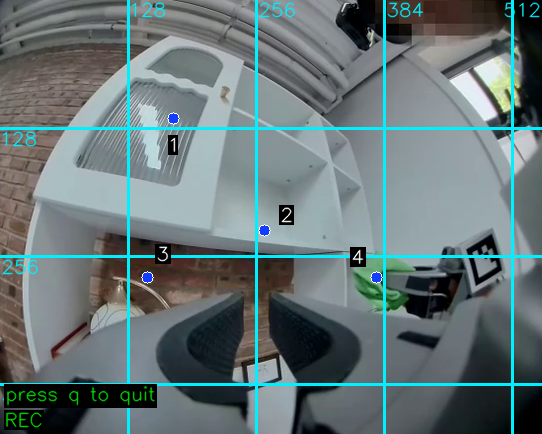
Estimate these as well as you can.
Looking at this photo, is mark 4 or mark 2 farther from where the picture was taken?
mark 2
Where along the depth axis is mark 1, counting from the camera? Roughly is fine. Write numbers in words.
two hundred twenty-two millimetres
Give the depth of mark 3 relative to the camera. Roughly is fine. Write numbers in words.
three hundred sixty-five millimetres
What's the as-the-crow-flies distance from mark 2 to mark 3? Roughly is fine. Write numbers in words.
four hundred forty-eight millimetres
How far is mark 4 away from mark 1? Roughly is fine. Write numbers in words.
four hundred sixty-five millimetres
